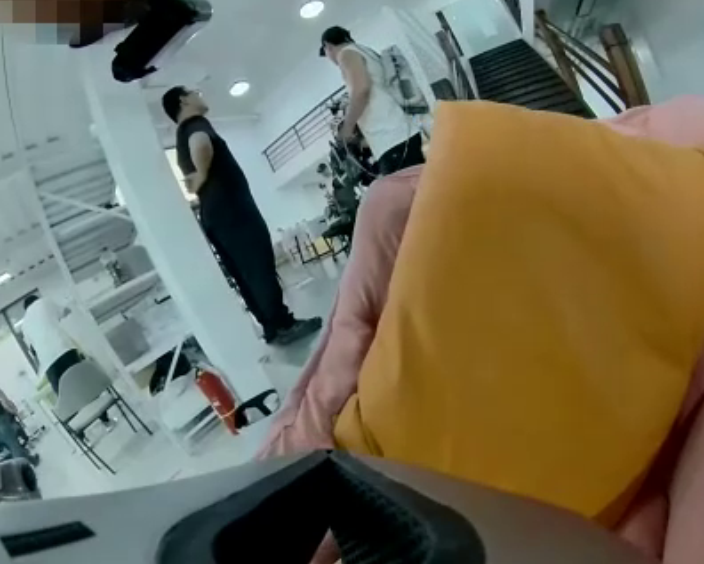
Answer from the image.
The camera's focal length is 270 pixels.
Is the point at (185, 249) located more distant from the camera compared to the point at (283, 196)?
Nope
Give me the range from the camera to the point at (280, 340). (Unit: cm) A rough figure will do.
155
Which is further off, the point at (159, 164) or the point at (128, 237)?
point at (128, 237)
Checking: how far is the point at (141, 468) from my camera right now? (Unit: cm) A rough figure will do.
120
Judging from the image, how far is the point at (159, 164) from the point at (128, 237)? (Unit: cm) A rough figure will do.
90
